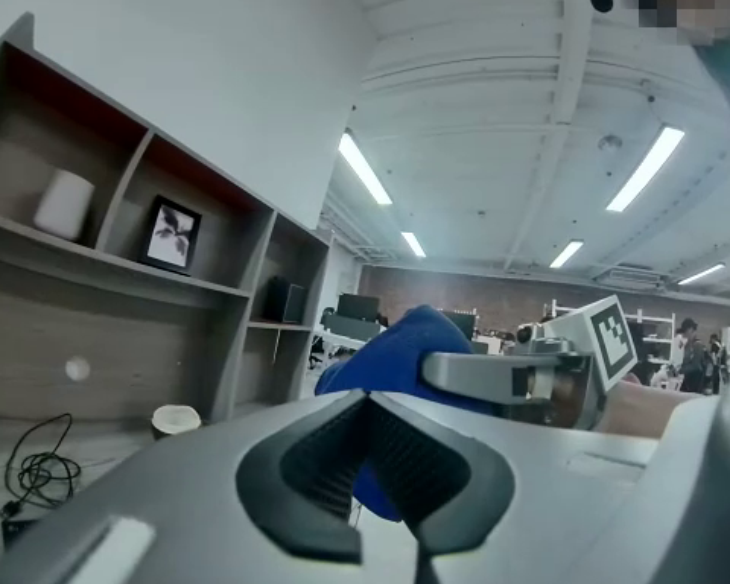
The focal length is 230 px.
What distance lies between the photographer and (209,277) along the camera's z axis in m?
0.506

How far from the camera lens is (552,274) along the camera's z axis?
14.600ft

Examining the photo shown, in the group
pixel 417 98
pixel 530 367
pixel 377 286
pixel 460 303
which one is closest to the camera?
pixel 530 367

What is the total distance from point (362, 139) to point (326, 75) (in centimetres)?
165.5

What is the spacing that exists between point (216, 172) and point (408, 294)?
5186mm

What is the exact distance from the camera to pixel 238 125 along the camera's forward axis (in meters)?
0.510

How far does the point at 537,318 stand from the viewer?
436.5 cm

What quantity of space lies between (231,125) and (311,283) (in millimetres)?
535

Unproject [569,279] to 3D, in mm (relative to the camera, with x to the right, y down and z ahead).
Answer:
(4698, -254, 4251)

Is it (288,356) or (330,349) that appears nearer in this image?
(288,356)

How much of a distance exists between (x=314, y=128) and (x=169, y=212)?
0.665 m

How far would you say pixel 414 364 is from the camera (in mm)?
159

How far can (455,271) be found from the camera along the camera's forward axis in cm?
505.9

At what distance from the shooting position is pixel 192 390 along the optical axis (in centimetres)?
48.5

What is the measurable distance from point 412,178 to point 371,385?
314.2 cm

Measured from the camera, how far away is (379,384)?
0.488 feet

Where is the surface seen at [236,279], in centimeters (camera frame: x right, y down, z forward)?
(-31.5, -3.0, 51.8)

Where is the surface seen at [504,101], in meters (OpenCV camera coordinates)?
(1.204, -1.629, 1.427)

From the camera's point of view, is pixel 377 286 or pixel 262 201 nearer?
pixel 262 201

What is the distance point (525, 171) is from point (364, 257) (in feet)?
11.973

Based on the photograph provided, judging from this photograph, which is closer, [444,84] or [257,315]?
[257,315]

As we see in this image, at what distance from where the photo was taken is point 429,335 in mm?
178

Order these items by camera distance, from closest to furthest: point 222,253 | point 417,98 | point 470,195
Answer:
point 222,253 → point 417,98 → point 470,195
